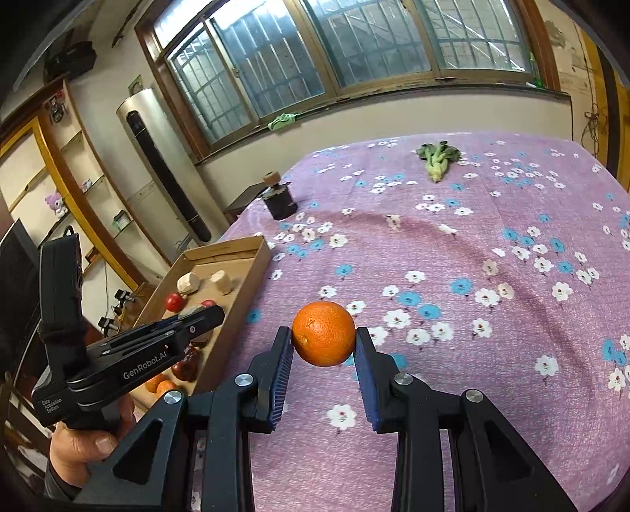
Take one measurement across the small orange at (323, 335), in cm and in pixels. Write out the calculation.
Actual size ~ 3.4 cm
Edge pixels: (323, 301), (323, 366)
Size in the image = 366 - 301 = 65 px
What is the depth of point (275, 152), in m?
1.51
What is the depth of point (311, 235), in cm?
37.6
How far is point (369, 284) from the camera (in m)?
0.27
